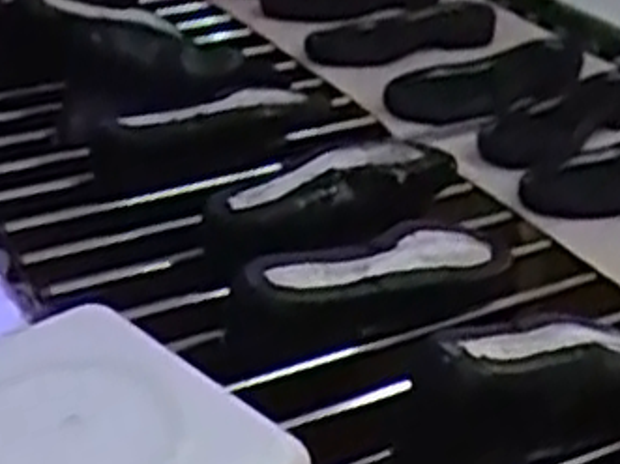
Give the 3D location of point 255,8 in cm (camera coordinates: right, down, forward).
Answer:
(-7.0, -28.3, 148.7)

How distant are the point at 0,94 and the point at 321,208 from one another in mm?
479

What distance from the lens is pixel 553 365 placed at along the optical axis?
728 mm

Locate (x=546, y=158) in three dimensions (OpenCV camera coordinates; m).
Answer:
(0.224, -0.070, 1.122)

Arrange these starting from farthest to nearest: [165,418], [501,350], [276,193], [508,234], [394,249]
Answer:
[508,234] > [276,193] > [394,249] > [501,350] > [165,418]

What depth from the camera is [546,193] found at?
42.72 inches

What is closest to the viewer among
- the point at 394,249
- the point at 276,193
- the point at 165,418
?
the point at 165,418

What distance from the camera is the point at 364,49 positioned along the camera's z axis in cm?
136.2

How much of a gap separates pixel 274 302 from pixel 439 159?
26.9cm

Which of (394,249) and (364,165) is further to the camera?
(364,165)

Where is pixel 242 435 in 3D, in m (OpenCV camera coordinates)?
(-0.025, 0.076, 0.430)

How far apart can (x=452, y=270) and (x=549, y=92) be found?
0.43 metres

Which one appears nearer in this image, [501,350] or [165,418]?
[165,418]

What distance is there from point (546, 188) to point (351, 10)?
1.543 ft

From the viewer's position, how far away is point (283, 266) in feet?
2.63

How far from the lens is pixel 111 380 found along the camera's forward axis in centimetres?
45.8

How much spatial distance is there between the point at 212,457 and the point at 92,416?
0.176 ft

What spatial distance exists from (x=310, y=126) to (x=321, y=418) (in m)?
0.43

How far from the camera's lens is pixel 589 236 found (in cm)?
100.4

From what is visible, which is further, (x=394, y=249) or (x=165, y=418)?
(x=394, y=249)

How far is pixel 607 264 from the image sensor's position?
0.96 metres

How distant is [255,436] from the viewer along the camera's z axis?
1.412 ft

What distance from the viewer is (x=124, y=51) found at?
1.21 metres
